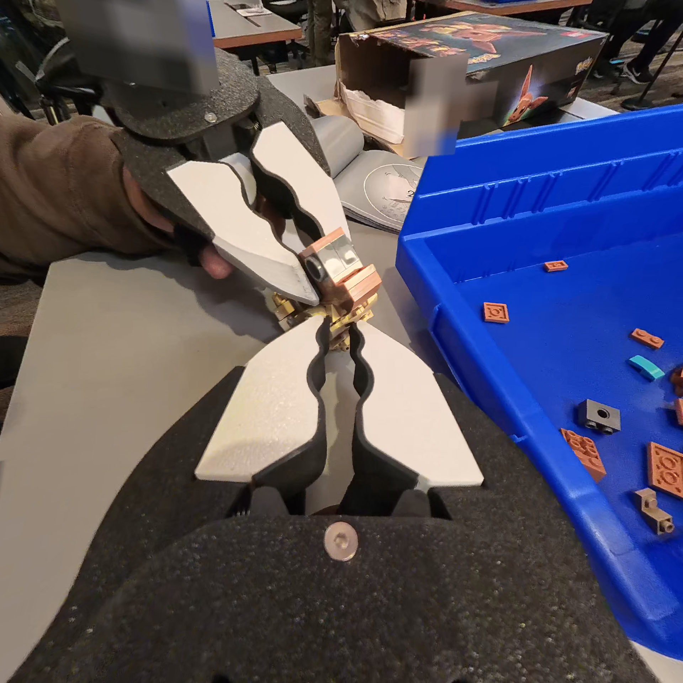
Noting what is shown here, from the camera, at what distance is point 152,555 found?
5.1cm

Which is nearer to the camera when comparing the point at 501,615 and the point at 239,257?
the point at 501,615

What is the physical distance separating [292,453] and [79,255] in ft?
1.078

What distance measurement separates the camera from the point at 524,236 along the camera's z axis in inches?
8.52

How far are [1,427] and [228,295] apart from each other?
171 mm

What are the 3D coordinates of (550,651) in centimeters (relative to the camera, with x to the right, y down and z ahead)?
(2.9, 4.3, 3.9)

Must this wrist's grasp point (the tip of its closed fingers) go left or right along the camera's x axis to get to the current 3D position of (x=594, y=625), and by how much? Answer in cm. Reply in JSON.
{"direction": "right", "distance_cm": 4.0}

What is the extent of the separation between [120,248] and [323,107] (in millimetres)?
408

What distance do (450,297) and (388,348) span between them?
76 mm

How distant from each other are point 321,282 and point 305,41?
174.95 inches

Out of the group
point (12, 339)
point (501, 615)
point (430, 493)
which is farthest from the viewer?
point (12, 339)

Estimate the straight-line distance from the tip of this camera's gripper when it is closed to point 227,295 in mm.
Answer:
138

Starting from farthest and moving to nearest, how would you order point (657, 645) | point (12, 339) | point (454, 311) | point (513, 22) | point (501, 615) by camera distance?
1. point (513, 22)
2. point (12, 339)
3. point (454, 311)
4. point (657, 645)
5. point (501, 615)

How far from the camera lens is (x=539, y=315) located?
21.4cm

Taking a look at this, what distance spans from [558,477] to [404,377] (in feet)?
0.247

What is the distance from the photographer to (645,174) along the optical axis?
0.203 m

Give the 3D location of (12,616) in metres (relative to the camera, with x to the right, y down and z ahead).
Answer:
(-0.148, 0.124, 0.129)

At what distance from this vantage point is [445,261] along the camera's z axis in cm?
21.4

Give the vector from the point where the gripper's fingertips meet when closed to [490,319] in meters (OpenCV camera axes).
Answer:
(0.109, -0.007, 0.064)

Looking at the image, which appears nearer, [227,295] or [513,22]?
[227,295]

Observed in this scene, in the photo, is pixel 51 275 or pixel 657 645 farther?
pixel 51 275

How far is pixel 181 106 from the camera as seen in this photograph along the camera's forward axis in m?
0.142

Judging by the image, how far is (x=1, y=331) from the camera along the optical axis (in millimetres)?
1231

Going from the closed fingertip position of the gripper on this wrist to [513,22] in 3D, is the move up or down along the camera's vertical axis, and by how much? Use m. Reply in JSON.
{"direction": "up", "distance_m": 0.498}

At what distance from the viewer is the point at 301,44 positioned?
10.163 ft

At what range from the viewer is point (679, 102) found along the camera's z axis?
2398 mm

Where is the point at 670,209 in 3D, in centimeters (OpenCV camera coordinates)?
(26.9, -10.7, 23.4)
